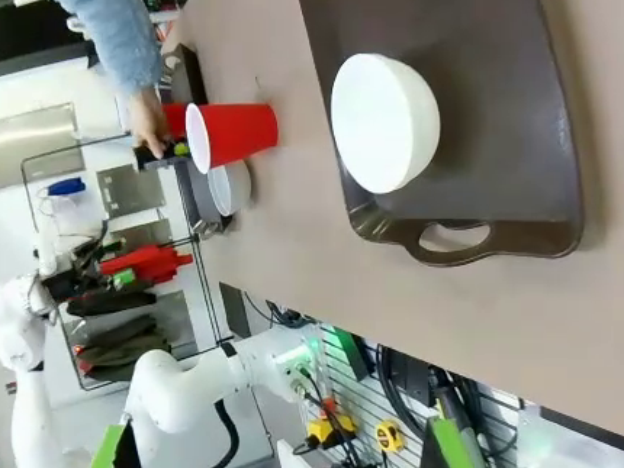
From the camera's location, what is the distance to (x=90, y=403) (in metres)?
4.032

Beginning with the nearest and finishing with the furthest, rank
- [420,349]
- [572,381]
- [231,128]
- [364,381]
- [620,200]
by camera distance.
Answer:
[620,200] → [572,381] → [420,349] → [231,128] → [364,381]

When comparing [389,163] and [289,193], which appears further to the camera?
[289,193]

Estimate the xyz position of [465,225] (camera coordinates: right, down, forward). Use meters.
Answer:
(0.126, -0.009, 0.423)

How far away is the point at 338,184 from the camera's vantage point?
23.94 inches

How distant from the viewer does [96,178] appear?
439.3 cm

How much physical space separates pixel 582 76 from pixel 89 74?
15.695ft

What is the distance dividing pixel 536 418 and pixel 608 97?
431 millimetres

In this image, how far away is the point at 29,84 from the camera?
4.124 meters

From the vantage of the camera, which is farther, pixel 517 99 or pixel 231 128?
pixel 231 128

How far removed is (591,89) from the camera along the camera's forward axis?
11.23 inches

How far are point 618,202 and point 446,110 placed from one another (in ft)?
0.541

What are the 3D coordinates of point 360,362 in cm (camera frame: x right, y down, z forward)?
(9.2, 23.8, 95.5)

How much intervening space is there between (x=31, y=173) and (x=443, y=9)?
459.4 cm

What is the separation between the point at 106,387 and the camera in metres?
4.084

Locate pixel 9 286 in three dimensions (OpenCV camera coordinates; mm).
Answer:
(-565, 88, 871)

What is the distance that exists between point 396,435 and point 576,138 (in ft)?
2.388

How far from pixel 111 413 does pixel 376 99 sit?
4416 millimetres

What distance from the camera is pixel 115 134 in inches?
175.71

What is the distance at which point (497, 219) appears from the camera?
38.9cm

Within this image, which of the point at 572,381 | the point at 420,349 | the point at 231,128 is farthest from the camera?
the point at 231,128

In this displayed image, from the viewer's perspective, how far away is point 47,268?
881mm

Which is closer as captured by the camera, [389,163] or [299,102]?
[389,163]
